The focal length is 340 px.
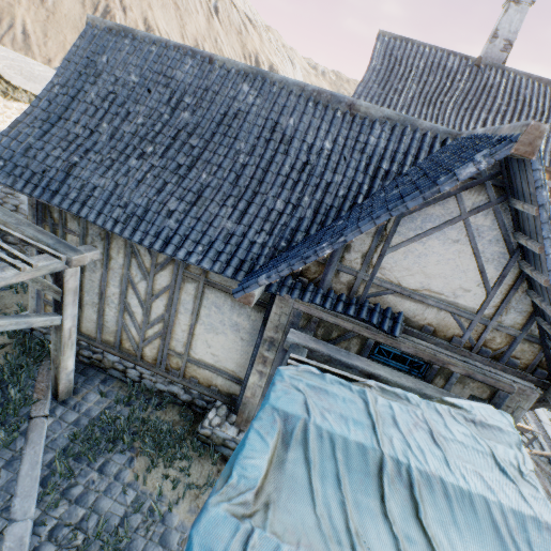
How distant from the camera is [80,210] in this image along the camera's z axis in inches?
229

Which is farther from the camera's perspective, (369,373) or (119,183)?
(119,183)

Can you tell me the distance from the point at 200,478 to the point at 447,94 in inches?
593

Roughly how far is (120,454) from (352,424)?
14.4 ft

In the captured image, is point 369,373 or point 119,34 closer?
point 369,373

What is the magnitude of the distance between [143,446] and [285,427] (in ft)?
12.4

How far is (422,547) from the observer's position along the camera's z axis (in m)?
2.85

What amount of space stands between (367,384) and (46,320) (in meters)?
4.95

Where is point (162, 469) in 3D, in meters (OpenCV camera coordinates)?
(-1.92, 3.29, 5.90)

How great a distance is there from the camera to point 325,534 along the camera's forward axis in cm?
270

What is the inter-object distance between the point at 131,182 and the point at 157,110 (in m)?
1.57

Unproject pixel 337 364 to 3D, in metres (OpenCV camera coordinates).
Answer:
(0.88, 1.25, 4.82)

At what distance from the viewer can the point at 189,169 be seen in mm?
6201

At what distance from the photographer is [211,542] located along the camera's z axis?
2359 mm

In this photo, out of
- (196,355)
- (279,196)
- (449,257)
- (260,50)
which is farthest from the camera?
(260,50)

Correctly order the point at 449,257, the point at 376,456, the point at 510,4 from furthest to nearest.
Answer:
1. the point at 510,4
2. the point at 449,257
3. the point at 376,456

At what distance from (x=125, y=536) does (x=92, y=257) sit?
4.12 meters

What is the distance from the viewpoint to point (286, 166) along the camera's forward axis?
6042mm

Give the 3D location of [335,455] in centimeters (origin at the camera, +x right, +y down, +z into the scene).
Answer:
(59, 177, 336)

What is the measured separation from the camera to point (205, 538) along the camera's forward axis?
2.37 metres

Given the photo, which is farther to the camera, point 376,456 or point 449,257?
point 449,257

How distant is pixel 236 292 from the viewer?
479 centimetres

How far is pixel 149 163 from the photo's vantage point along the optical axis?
6.16 metres
